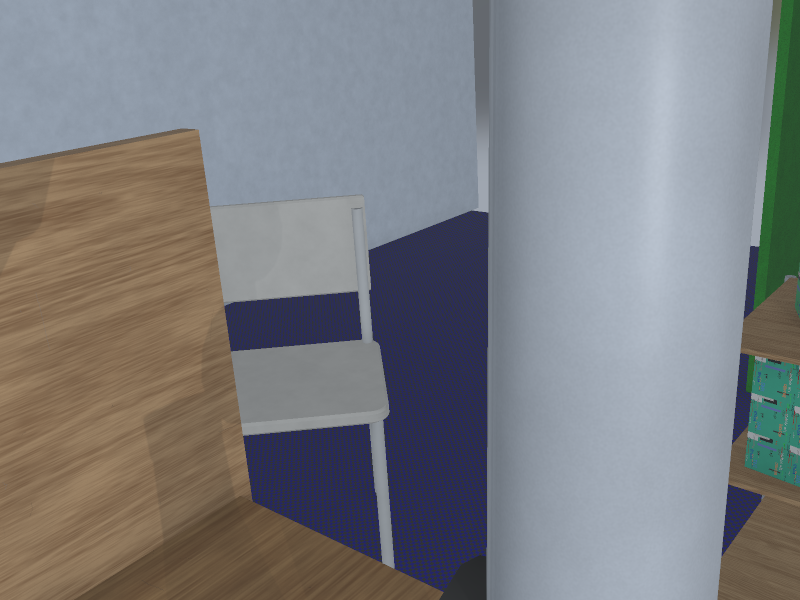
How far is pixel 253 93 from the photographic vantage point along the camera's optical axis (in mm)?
3766

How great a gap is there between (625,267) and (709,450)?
0.050 meters

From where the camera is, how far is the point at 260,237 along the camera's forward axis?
2051 mm

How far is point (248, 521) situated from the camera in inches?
26.76

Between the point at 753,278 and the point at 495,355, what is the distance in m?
3.905

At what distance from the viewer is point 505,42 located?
0.577 ft

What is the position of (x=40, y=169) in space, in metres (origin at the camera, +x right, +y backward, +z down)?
(-0.230, -0.527, -0.083)

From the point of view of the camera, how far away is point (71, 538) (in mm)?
591

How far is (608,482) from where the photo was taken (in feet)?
0.602

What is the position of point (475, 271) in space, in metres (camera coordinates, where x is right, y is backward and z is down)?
(0.376, -4.103, -0.142)

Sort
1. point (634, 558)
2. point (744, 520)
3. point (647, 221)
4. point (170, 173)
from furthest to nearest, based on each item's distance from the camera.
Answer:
1. point (744, 520)
2. point (170, 173)
3. point (634, 558)
4. point (647, 221)

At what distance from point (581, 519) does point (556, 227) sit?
6.7 cm

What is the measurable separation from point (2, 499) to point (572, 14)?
1.707ft

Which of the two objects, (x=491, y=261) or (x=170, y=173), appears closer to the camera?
(x=491, y=261)

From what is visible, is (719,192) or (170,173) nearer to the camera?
(719,192)

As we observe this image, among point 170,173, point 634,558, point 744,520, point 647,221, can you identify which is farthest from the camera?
point 744,520

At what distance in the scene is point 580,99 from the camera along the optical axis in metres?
0.164

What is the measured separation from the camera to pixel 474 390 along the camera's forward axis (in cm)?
288.0

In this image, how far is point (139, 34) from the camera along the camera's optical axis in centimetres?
328.2

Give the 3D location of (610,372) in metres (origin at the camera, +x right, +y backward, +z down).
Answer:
(0.045, -0.177, 0.016)

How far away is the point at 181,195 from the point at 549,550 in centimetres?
48.4

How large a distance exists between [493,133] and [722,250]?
0.056 metres

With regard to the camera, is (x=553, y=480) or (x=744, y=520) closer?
(x=553, y=480)
